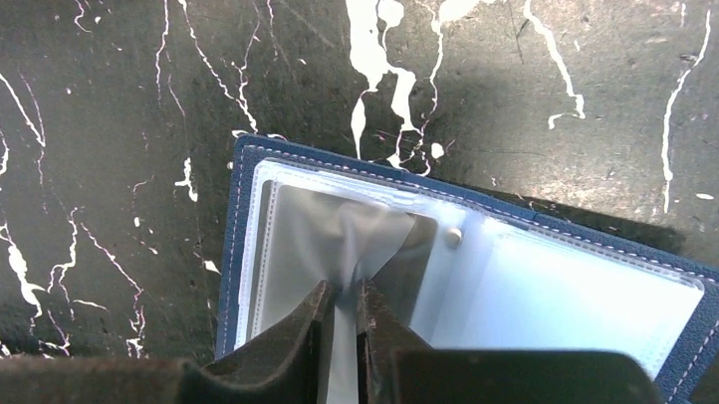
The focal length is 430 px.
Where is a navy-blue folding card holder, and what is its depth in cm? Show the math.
Position in the image: (562, 287)
Endpoints: (225, 242), (712, 359)
Size in pixels = sqrt((712 - 225)**2 + (359 - 242)**2) = 501 px
Real size ~ 17.0 cm
Depth = focal length * real size / size in pixels = 430 * 17.0 / 501 = 14.6 cm
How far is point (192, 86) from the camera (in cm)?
14.7
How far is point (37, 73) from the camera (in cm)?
15.7
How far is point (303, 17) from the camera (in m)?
0.132
